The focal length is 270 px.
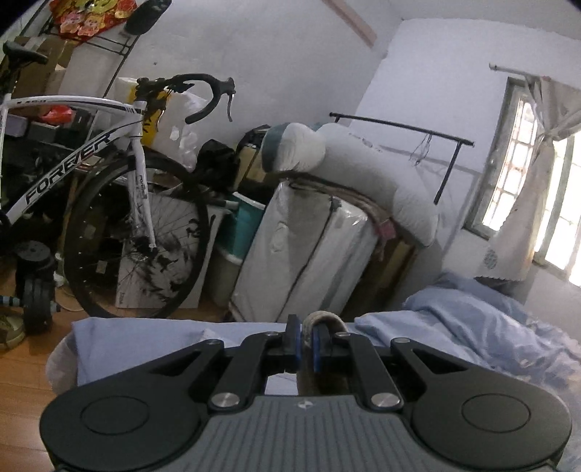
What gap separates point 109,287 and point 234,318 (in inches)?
22.85

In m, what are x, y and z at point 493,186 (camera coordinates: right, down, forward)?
(1.073, -0.393, 1.230)

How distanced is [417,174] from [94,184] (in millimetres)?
1611

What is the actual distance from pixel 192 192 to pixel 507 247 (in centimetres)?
141.2

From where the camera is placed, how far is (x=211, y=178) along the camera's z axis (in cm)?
123.0

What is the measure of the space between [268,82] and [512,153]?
1.55 m

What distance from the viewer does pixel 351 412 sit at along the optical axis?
53mm

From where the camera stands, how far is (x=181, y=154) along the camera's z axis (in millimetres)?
1115

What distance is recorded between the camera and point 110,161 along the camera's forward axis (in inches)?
26.24

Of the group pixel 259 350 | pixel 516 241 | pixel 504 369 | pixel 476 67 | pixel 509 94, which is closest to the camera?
pixel 259 350

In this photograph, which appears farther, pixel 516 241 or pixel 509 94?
pixel 509 94

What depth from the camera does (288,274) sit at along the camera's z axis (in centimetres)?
97.2

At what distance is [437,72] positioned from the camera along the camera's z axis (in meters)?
1.46

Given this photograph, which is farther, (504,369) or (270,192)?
(270,192)

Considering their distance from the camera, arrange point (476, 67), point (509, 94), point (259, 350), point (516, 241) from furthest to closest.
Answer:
point (476, 67) > point (509, 94) > point (516, 241) > point (259, 350)

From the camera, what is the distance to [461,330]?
2.647 ft

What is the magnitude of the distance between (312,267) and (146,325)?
25.27 inches

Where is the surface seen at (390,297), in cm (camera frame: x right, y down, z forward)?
(44.8, 22.0, 135.2)

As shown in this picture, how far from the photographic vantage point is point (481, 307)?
34.19 inches

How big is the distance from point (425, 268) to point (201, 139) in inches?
55.82

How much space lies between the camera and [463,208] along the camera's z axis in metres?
1.29

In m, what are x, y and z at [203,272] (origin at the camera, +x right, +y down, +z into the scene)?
(-0.470, 0.078, 1.218)

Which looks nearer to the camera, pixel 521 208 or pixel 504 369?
pixel 504 369
